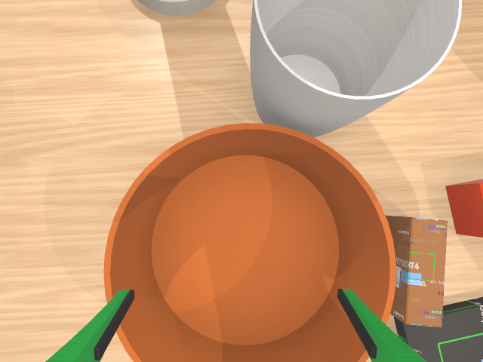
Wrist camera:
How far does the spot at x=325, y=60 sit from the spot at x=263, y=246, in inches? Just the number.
5.8
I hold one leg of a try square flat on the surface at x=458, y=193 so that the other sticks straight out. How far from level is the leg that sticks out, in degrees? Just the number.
0
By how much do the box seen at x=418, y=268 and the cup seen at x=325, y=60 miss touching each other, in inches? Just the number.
2.8
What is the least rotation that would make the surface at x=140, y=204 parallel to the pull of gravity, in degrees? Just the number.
1
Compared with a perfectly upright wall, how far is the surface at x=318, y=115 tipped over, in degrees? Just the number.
1
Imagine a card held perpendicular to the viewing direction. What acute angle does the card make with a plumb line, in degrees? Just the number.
86
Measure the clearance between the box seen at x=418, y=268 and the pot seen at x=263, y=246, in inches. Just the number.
0.9
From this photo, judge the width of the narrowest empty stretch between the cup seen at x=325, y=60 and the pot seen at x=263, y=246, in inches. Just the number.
0.2
